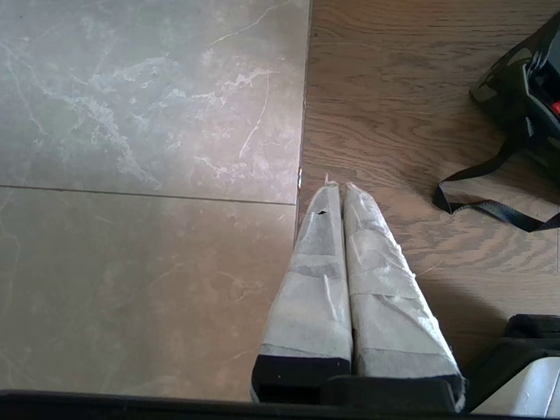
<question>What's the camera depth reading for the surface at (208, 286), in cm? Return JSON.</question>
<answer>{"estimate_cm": 63.4}</answer>
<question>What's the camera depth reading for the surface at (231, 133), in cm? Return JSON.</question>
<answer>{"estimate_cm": 65.7}</answer>
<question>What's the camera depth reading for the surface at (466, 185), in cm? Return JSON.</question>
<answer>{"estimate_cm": 61.0}</answer>
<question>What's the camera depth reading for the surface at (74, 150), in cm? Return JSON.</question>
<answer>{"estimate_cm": 67.8}</answer>
